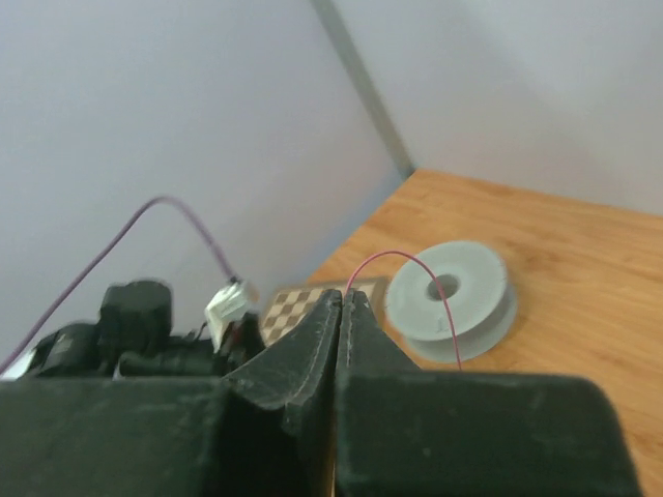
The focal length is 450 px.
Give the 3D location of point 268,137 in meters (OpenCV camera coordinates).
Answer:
(-0.127, -0.228, 0.917)

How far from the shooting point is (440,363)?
2.174ft

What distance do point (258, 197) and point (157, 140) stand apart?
223mm

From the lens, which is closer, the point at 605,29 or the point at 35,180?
the point at 605,29

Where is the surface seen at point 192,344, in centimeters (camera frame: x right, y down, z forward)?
(-16.0, 11.1, 52.3)

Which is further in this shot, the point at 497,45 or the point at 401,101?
the point at 401,101

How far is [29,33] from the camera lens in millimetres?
678

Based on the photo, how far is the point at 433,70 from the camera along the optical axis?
820 millimetres

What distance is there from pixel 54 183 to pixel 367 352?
0.81 m

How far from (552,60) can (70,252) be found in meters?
0.83

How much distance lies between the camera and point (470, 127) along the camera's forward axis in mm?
850

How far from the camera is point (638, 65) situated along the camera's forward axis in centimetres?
52.9

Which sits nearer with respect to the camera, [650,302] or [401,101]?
[650,302]

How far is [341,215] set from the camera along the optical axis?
106.5 centimetres

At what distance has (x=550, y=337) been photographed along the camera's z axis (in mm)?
620

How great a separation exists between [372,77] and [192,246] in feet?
1.75

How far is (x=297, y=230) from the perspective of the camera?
1.01 meters

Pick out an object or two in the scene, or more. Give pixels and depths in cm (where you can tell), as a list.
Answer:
- spool (454, 299): 67.2 cm
- thin red cable (428, 270)
